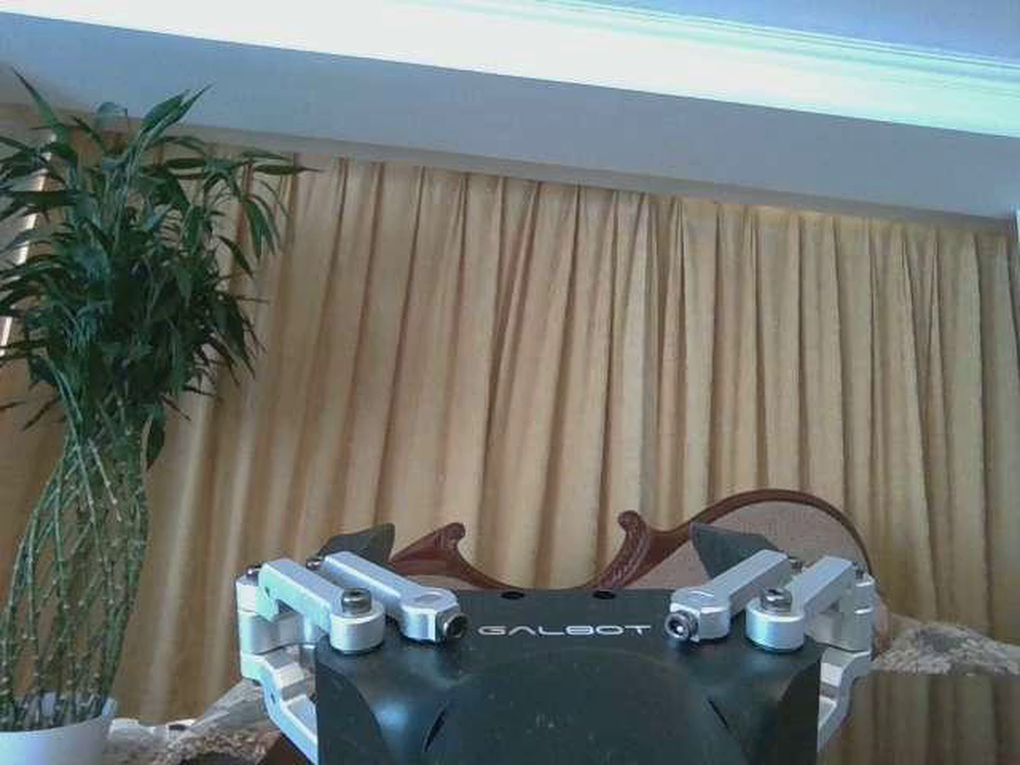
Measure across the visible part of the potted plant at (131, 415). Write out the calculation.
Real size: about 170.3 cm
Opposite edges: (110, 716), (154, 107)
Size in pixels = sqrt((154 - 110)^2 + (716 - 107)^2) = 611 px
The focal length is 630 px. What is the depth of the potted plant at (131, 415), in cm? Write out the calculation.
Depth = focal length * real size / size in pixels = 630 * 170.3 / 611 = 175.6 cm
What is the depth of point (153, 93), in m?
2.146
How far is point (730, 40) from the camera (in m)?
1.952
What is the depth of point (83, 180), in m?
1.736
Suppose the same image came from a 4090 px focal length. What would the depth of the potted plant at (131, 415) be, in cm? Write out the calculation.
Depth = focal length * real size / size in pixels = 4090 * 170.3 / 611 = 1140.0 cm
